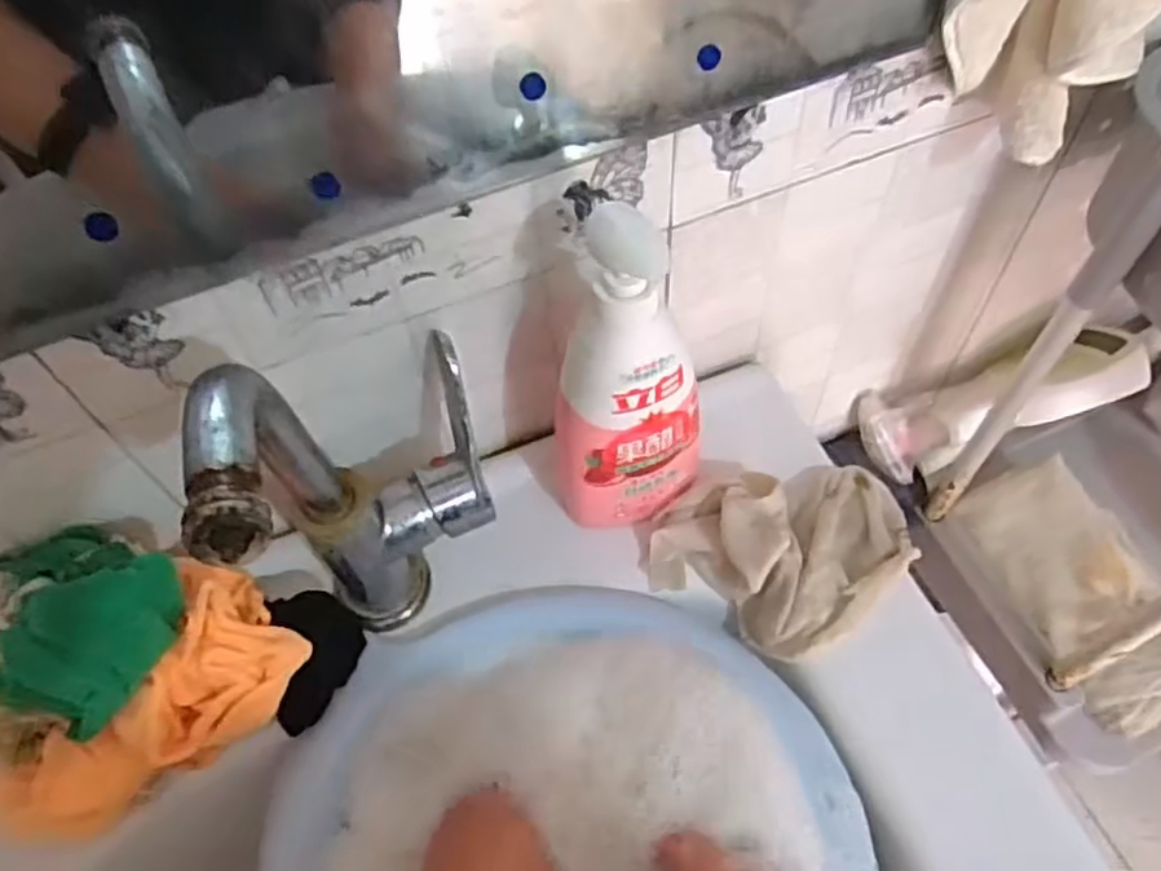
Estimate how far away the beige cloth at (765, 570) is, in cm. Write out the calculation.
Edge pixels: (642, 555), (919, 554)
Actual span ≈ 16.4 cm
Apparent span = √((919 − 642)² + (555 − 554)²) = 277 px
Focal length ≈ 850 px
Distance from the camera = focal length × actual span ÷ apparent span = 850 × 16.4 ÷ 277 = 50.3 cm
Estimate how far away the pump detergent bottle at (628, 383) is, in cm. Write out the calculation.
Edge pixels: (623, 202), (622, 526)
Actual span ≈ 16.9 cm
Apparent span = √((623 − 622)² + (526 − 202)²) = 324 px
Distance from the camera = focal length × actual span ÷ apparent span = 850 × 16.9 ÷ 324 = 44.3 cm
